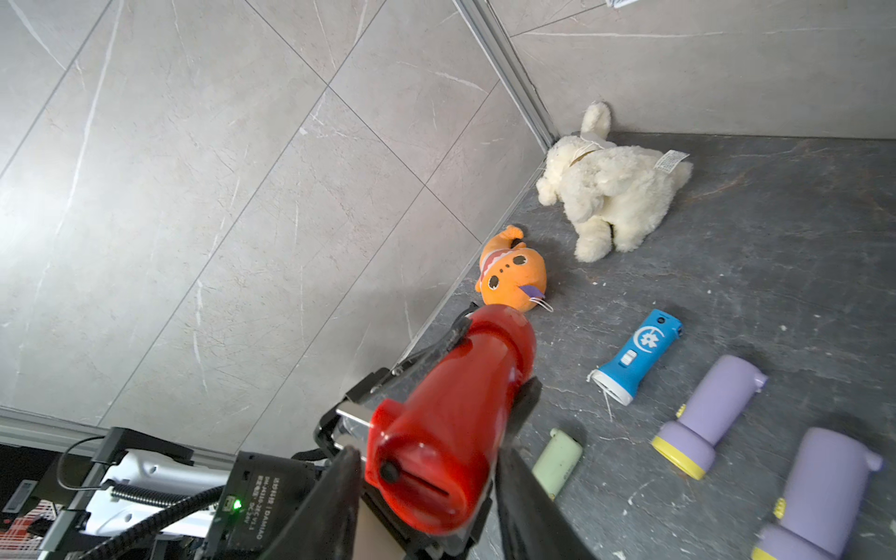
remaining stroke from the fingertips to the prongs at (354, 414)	0.045 m
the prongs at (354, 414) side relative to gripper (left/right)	Left
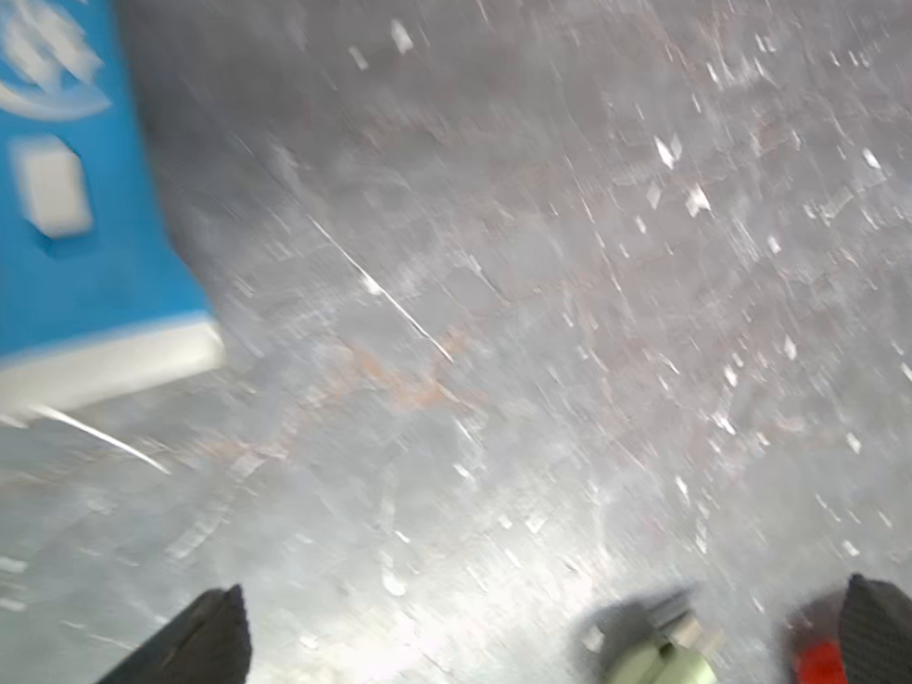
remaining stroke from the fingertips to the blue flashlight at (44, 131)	0.074 m
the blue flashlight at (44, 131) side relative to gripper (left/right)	Left
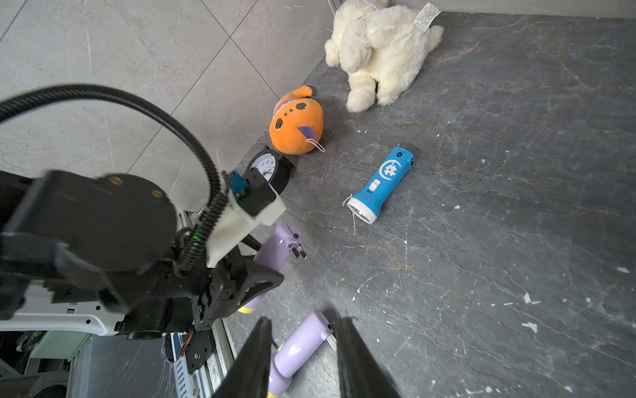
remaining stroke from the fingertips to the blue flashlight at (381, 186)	0.238 m
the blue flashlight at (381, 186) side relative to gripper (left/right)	Right
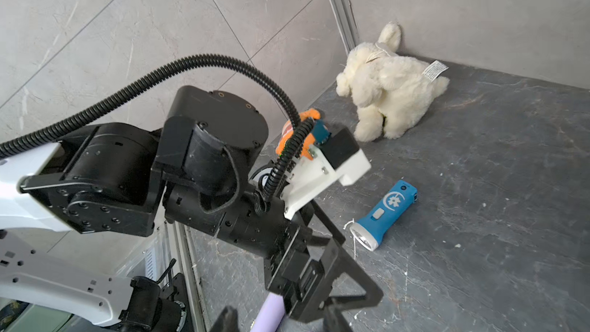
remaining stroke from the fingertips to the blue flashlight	0.249 m
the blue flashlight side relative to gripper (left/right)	Right
